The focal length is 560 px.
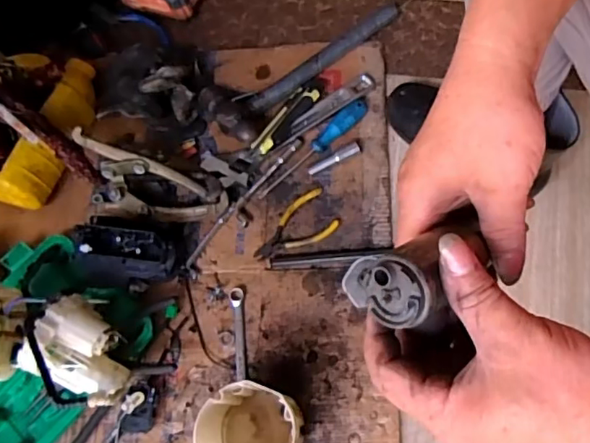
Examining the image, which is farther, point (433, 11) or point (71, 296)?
point (433, 11)

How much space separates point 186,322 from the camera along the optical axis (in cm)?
74.4

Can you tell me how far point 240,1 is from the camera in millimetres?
947

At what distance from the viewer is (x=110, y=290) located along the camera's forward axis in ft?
2.460

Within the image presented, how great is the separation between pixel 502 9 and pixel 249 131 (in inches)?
21.43

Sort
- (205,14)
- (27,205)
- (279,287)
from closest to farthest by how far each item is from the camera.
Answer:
(279,287)
(27,205)
(205,14)

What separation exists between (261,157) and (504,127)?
55.8 centimetres

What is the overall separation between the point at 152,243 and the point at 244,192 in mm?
143

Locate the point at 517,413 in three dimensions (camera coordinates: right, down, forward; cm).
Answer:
(9.4, 8.1, 22.4)

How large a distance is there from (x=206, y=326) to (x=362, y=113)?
36.3 cm

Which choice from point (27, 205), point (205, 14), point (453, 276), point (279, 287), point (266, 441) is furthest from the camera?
point (205, 14)

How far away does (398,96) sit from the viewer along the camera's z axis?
2.522ft

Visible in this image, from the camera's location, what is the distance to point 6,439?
720 mm

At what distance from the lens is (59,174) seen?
837mm

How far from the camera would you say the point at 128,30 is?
1003mm

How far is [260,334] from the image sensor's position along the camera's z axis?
2.361ft

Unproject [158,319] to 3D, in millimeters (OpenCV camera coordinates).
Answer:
(-172, 126, 739)

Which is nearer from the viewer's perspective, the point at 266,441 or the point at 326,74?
the point at 266,441

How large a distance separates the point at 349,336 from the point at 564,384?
48.0cm

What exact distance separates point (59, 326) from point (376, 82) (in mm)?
529

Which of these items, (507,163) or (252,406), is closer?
(507,163)

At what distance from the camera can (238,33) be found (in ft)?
3.016

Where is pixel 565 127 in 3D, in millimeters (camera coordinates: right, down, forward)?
(307, -107, 602)
